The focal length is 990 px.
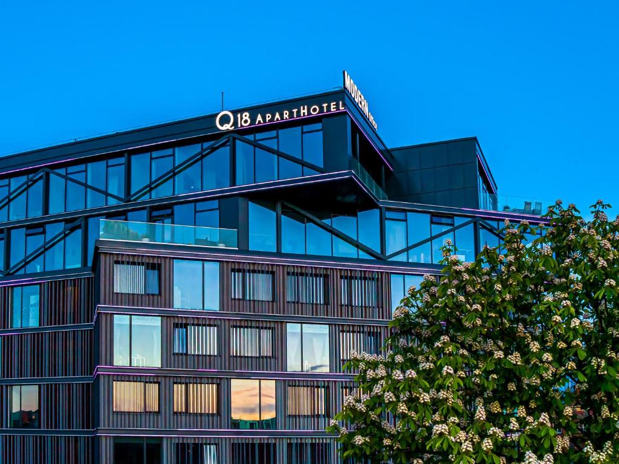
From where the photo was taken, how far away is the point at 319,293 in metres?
60.9

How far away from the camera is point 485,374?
33.2m

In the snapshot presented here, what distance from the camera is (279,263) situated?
59.9m

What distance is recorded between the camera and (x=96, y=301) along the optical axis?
5872 centimetres

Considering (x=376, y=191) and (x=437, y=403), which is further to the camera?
(x=376, y=191)

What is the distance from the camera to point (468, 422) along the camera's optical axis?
3216 centimetres

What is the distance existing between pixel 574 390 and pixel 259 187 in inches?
1217

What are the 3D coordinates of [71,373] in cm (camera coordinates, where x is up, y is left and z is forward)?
(-902, 1520, 6322)

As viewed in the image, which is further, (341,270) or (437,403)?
(341,270)

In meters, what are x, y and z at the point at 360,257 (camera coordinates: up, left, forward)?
(-1.62, -3.21, 62.19)

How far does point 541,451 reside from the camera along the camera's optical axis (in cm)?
2992

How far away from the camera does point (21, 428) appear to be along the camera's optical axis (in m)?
63.3

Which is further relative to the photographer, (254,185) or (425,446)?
(254,185)

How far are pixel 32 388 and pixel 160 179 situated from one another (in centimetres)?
1592

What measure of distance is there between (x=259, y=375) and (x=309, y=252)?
27.3ft

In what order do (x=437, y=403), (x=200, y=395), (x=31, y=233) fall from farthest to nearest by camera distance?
(x=31, y=233) > (x=200, y=395) > (x=437, y=403)

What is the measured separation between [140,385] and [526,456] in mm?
31123

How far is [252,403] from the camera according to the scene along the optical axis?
5769cm

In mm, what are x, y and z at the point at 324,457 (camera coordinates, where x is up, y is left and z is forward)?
(-13295, -872, 58250)

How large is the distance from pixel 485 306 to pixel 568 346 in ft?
10.8

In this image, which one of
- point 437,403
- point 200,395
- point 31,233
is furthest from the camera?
point 31,233

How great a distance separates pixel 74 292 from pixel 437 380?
3733cm

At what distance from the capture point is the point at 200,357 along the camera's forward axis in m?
57.2
